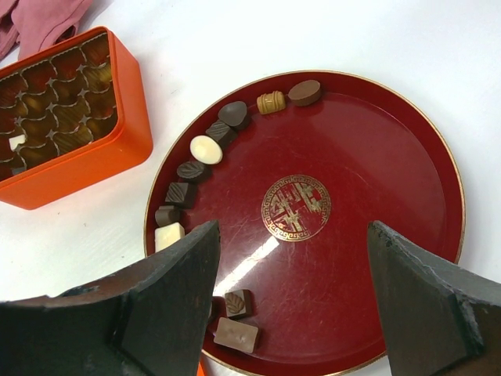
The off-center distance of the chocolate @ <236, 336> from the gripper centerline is 49 millimetres to the left.
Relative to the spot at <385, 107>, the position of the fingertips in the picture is lower.
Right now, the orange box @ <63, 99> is 417 millimetres from the gripper tips.
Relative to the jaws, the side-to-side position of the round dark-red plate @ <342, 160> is 49 millimetres to the right.
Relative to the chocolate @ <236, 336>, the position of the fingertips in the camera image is higher.
